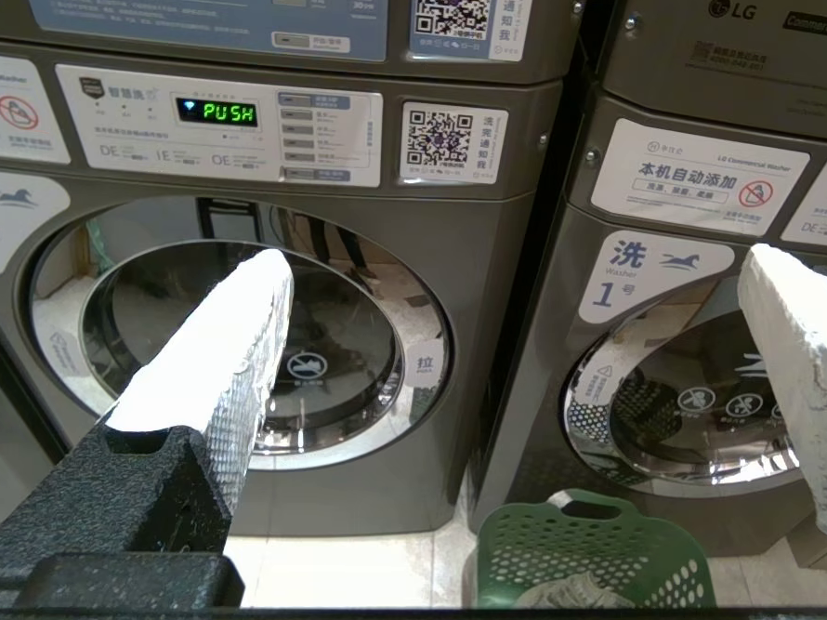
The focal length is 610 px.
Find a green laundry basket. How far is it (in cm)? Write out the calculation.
Location: (591, 547)
Edges: (475, 548), (702, 548)
Size in the image = 702 - 475 = 227 px
Physical size ≈ 38.5 cm
Depth = focal length · physical size / size in the image = 610 · 38.5 / 227 = 103.5 cm
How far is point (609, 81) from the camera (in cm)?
57.6
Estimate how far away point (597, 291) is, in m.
0.74
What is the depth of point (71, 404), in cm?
88.7
